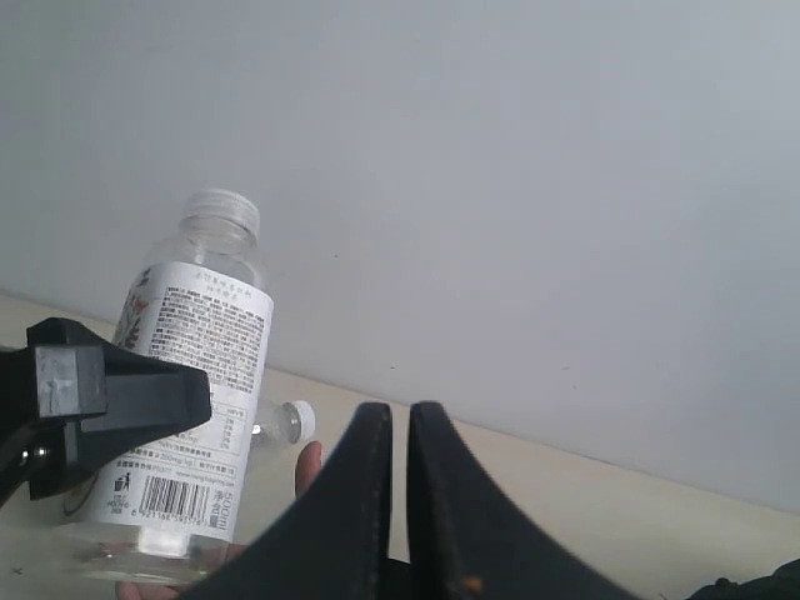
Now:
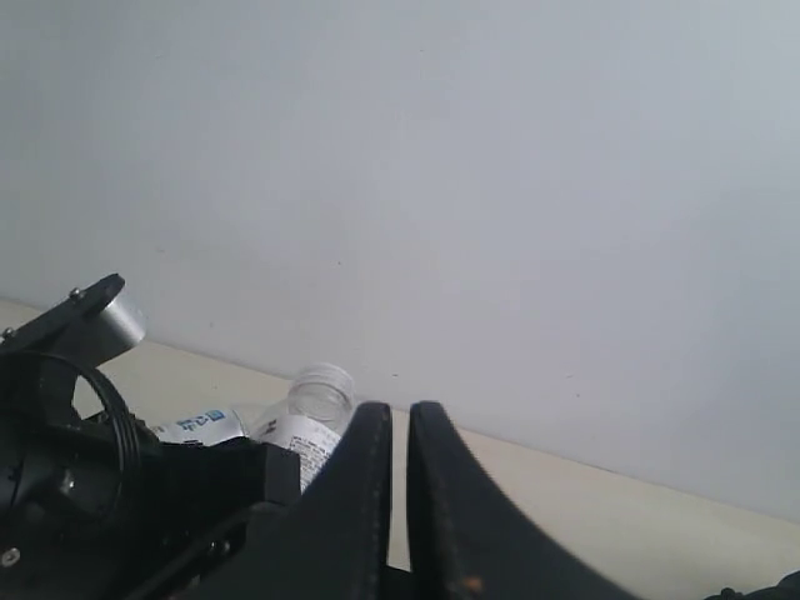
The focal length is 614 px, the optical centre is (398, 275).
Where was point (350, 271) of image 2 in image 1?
[346, 264]
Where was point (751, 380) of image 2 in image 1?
[745, 371]
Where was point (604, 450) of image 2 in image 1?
[598, 441]
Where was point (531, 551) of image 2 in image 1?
on the gripper
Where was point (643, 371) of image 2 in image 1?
[637, 362]
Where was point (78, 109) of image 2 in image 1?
[72, 101]
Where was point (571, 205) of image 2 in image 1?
[566, 197]
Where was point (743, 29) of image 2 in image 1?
[737, 20]
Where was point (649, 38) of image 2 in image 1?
[643, 29]
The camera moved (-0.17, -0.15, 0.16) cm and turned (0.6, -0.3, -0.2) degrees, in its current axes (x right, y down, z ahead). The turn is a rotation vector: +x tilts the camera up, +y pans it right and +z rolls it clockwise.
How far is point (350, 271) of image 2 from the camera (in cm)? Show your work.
Same point in image 1: (346, 264)
Lens distortion: small
Corrected for the turn = (346, 264) rotated by (-0.6, 0.3, 0.2) degrees = (349, 270)
Shift in x = 349 − 350 = -1 px, too small to triangulate
Estimated depth ≈ 72.9 cm
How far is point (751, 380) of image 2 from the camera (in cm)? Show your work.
Same point in image 1: (745, 371)
Lens distortion: small
Corrected for the turn = (745, 371) rotated by (-0.6, 0.3, 0.2) degrees = (750, 379)
Shift in x = 750 − 751 = -1 px, too small to triangulate
Estimated depth ≈ 65.6 cm
